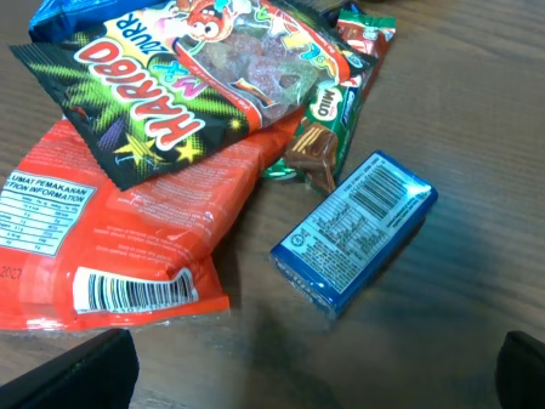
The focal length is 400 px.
Which is further into the scene, the small blue box at (330, 255) or the Haribo bag at (182, 75)?
(A) the small blue box
(B) the Haribo bag
=> B
how far between the Haribo bag at (182, 75) and the small blue box at (330, 255)
(A) 12.0cm
(B) 6.3cm
=> A
Is the small blue box at (330, 255) more than 2.3cm wide, edge to edge?
(A) Yes
(B) No
=> A
